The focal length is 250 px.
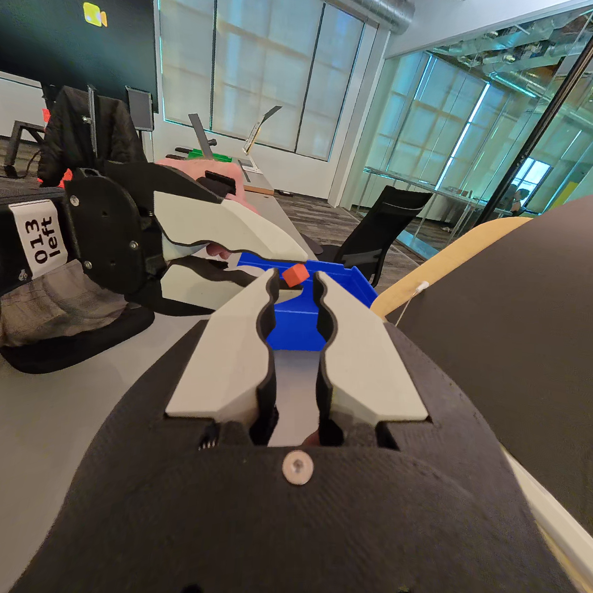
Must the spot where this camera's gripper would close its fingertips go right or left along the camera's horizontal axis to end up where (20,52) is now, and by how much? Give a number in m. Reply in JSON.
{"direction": "left", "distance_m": 2.579}

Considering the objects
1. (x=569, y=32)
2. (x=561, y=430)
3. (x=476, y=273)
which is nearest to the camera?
(x=561, y=430)

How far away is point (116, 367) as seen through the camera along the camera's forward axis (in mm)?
365

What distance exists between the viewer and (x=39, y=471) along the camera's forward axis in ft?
0.828

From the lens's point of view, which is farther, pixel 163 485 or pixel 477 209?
pixel 477 209

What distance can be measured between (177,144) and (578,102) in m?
5.971

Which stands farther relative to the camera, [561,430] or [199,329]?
[561,430]

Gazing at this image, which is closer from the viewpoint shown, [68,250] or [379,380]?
[379,380]

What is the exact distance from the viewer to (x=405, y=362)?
7.8 cm

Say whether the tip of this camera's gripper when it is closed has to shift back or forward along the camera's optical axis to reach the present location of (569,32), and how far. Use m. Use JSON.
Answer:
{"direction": "forward", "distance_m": 2.771}

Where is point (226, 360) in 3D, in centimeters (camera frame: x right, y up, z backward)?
(-2.2, -2.0, -7.8)

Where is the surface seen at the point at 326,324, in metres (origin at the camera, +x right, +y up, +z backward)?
(0.012, -0.011, -0.102)

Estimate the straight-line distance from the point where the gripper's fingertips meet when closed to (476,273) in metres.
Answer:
0.249

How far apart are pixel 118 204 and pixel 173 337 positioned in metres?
0.337

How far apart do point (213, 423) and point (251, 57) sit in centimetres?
537.5

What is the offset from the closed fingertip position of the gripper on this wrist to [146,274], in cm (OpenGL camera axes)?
(-9.9, 0.0, -1.1)

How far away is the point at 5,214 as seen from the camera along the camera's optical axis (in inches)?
4.62

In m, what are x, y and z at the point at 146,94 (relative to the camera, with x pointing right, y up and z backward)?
(-1.385, 1.864, -2.298)

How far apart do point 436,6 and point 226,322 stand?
5.086 metres

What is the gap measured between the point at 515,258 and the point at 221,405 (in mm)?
347

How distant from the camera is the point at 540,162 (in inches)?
168.89

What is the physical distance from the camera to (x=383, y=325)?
0.305 ft

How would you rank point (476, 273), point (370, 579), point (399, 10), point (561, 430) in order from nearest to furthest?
point (370, 579) < point (561, 430) < point (476, 273) < point (399, 10)

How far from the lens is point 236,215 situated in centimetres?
13.5

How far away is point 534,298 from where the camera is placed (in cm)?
24.7

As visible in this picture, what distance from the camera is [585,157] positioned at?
3965 mm

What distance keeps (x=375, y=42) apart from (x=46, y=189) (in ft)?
19.143
